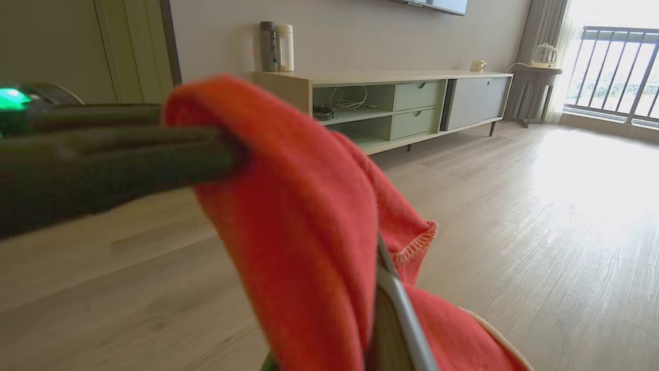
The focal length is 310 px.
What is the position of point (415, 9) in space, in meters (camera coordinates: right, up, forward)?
(0.583, 1.192, 1.986)

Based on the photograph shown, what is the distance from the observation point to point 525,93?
9.665 ft

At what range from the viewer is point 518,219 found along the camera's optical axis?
1.272m

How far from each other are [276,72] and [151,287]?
39.29 inches

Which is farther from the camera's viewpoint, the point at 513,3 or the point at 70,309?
the point at 513,3

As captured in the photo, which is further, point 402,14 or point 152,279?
point 402,14

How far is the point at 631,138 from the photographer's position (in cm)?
272.4

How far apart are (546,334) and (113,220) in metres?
1.499

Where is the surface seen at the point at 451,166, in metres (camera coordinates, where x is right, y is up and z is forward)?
(0.749, 0.117, 1.835)

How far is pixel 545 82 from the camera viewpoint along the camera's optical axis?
279.4cm

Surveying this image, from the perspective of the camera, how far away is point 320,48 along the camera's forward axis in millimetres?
1645

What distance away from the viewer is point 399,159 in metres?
1.916

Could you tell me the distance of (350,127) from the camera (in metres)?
1.798

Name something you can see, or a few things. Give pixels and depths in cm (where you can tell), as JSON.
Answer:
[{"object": "red garment", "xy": [299, 226]}, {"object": "TV cabinet", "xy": [386, 108], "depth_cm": 159.8}]

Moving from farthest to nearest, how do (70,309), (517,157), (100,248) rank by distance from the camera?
1. (517,157)
2. (100,248)
3. (70,309)

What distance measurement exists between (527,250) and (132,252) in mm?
1369

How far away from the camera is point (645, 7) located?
102.08 inches

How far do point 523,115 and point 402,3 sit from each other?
1.999 metres
